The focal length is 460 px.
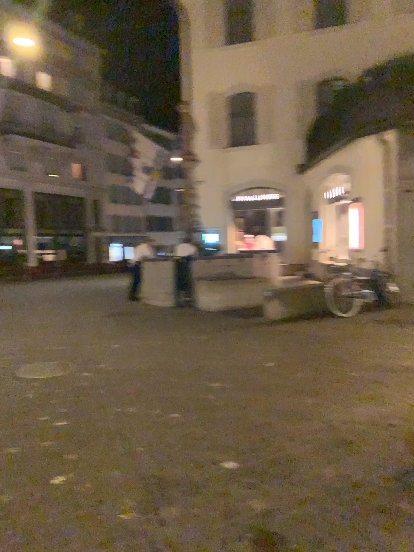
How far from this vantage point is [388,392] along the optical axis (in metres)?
4.11

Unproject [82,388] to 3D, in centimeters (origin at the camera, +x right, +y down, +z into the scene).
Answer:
(-132, 126, 488)

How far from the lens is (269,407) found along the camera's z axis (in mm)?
4016

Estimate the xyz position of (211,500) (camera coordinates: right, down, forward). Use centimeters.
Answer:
(3, 137, 273)

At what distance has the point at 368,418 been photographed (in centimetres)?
366

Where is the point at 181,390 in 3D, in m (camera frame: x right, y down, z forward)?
(-0.25, 1.22, 4.63)

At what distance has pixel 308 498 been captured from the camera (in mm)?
2684

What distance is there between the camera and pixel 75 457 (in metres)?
3.35

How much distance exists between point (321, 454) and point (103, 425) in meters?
1.84

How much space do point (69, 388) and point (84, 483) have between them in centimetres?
203

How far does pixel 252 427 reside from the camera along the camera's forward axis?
3.67 meters

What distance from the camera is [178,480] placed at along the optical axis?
2.97 metres

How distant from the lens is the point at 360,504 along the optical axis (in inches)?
102

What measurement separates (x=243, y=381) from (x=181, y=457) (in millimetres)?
1541

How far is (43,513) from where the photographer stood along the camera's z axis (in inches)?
105
